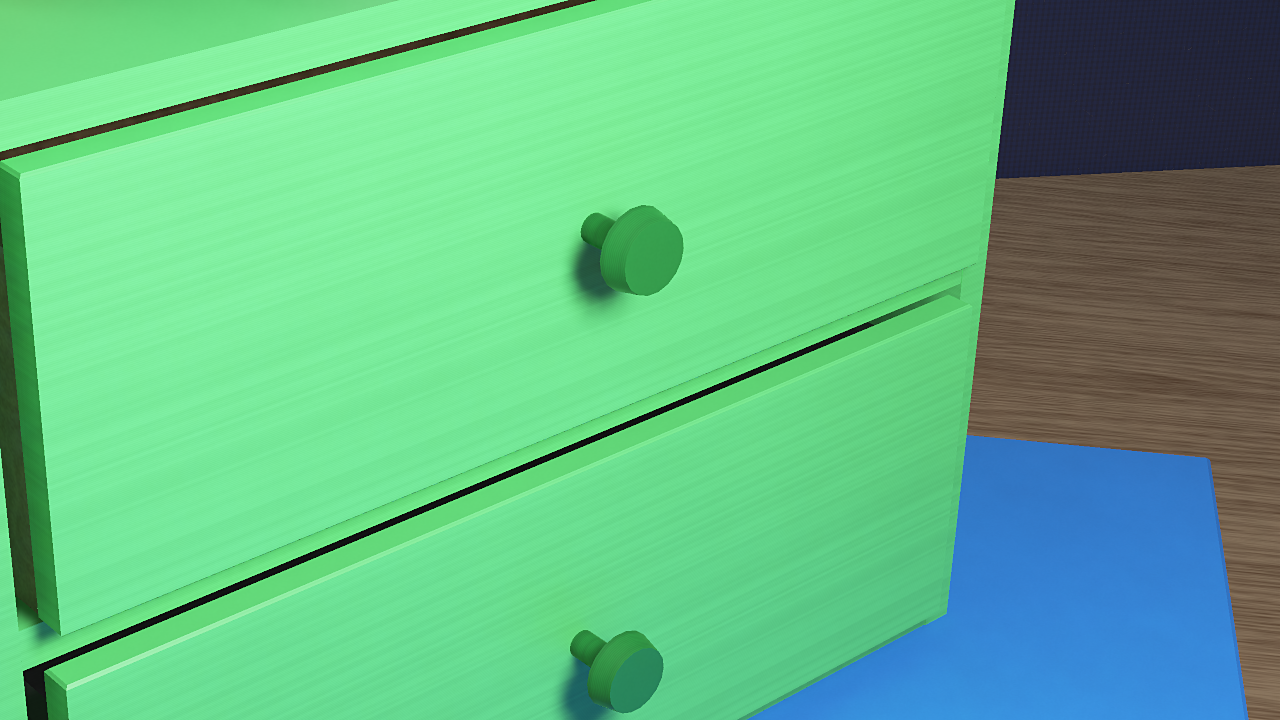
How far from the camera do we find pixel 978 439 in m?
1.124

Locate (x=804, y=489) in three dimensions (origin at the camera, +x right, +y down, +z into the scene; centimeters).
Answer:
(5.9, 4.6, 87.5)

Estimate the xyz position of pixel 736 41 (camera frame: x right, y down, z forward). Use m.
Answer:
(0.030, -0.099, 0.762)

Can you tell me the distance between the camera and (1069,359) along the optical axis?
3005 millimetres

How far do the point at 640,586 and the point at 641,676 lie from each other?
0.127 ft

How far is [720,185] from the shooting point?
0.782m

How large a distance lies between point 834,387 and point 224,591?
0.265 meters

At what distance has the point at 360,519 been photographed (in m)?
0.744

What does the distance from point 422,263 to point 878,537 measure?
0.916 feet

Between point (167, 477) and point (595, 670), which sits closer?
point (167, 477)

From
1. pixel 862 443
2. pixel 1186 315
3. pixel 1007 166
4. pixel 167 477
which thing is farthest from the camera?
pixel 1007 166

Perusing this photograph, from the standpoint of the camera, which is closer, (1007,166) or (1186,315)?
(1186,315)

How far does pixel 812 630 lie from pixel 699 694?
0.191 feet

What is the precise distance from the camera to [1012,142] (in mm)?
3471

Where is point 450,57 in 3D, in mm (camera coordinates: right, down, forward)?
(-53, -85, 684)

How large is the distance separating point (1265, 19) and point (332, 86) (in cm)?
298.9

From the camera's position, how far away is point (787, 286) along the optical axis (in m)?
0.825

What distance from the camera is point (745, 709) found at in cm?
90.1

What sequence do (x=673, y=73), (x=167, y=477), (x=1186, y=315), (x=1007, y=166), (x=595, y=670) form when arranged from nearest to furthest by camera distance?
(x=167, y=477) → (x=673, y=73) → (x=595, y=670) → (x=1186, y=315) → (x=1007, y=166)

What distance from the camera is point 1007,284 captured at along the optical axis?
3187 mm

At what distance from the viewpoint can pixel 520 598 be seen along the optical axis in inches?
31.11

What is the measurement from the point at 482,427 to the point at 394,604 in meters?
0.061
